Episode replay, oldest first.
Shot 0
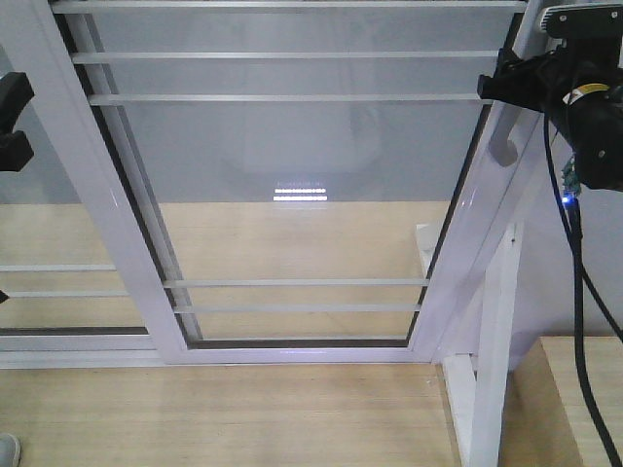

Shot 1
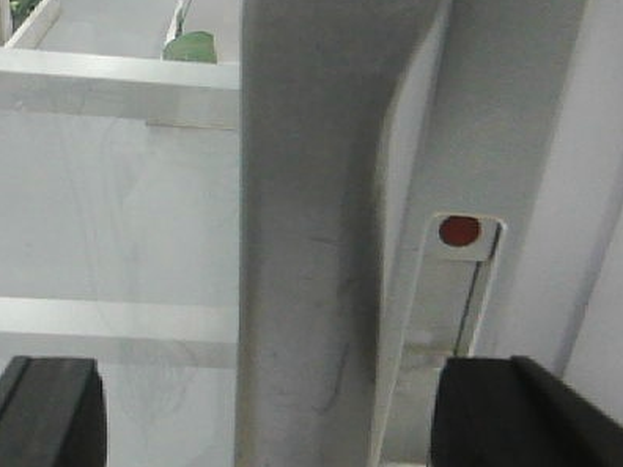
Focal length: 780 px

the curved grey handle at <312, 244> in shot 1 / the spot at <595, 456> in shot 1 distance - 46 millimetres
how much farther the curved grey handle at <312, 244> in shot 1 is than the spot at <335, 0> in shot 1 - 22 millimetres
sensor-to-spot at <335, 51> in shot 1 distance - 96 millimetres
